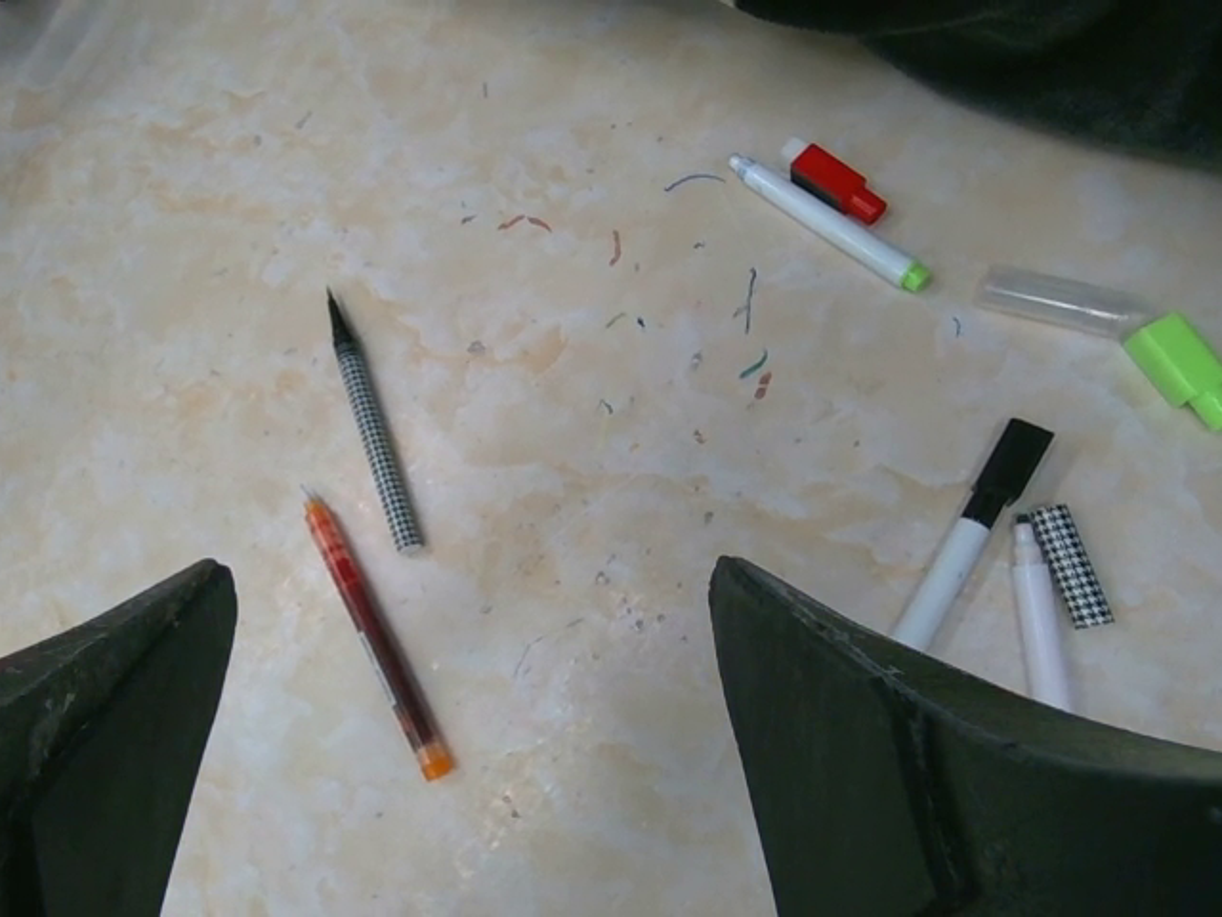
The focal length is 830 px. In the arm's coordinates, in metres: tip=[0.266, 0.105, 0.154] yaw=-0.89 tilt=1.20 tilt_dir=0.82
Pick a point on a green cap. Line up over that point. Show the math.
Green cap: at (1165, 348)
Going straight down, the gripper lands at: (615, 648)
Error right in the picture ≈ 0.167 m
Error up in the picture ≈ 0.079 m
Picture right, in the arm's axes = (cos(yaw), sin(yaw)) = (cos(-0.89), sin(-0.89)) = (0.629, -0.777)
Picture up, in the arm's axes = (-sin(yaw), cos(yaw)) = (0.777, 0.629)
Move = error right × picture right + error up × picture up = 0.167 × (0.629, -0.777) + 0.079 × (0.777, 0.629) = (0.166, -0.080) m
Goal = tip + move = (0.266, 0.105) + (0.166, -0.080) = (0.432, 0.025) m
Distance to move = √(0.166² + (-0.080)²) = 0.184 m
Lined up to begin with (within 0.02 m)? 0.184 ≥ 0.02, so no
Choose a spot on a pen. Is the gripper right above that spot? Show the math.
Pen: at (384, 654)
Going straight down, the gripper lands at: (615, 648)
Error right in the picture ≈ -0.084 m
Error up in the picture ≈ 0.000 m
Picture right, in the arm's axes = (cos(yaw), sin(yaw)) = (cos(-0.89), sin(-0.89)) = (0.629, -0.777)
Picture up, in the arm's axes = (-sin(yaw), cos(yaw)) = (0.777, 0.629)
Move = error right × picture right + error up × picture up = -0.084 × (0.629, -0.777) + 0.000 × (0.777, 0.629) = (-0.053, 0.065) m
Goal = tip + move = (0.266, 0.105) + (-0.053, 0.065) = (0.213, 0.170) m
Distance to move = √((-0.053)² + 0.065²) = 0.084 m
Lined up (within 0.02 m)? 0.084 ≥ 0.02, so no
